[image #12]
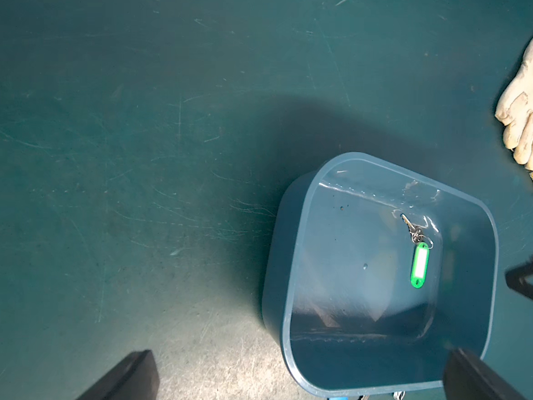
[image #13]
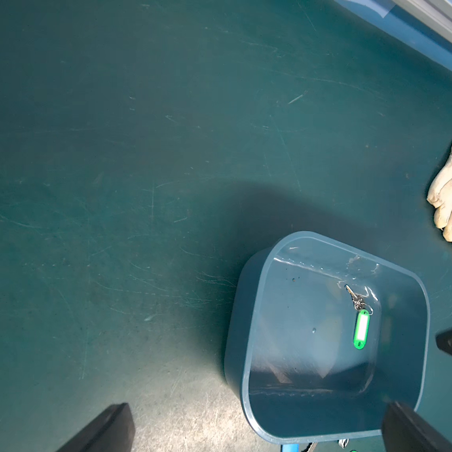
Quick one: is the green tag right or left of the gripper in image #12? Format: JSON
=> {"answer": "right"}
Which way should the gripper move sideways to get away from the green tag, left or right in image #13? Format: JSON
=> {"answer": "left"}
